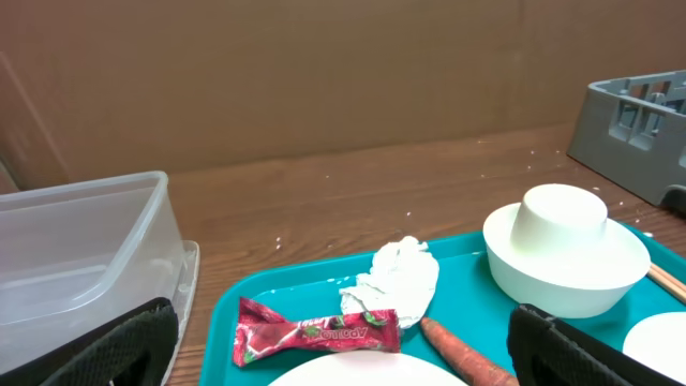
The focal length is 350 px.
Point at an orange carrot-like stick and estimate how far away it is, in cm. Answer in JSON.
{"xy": [453, 349], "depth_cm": 25.4}
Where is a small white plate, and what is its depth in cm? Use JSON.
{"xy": [356, 368], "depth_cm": 24.6}
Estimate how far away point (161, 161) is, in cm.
60.9
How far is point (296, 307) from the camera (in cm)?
31.4
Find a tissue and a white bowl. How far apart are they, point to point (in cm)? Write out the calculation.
Tissue: at (397, 287), depth ~ 28.7 cm
White bowl: at (568, 258), depth ~ 26.0 cm
Gap across the image ~ 12.9 cm
Depth gap = 28.7 - 26.0 = 2.7 cm
Straight-line distance = sqrt(gap across the image**2 + depth gap**2) = sqrt(12.9**2 + 2.7**2) = 13.2 cm
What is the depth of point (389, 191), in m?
0.475
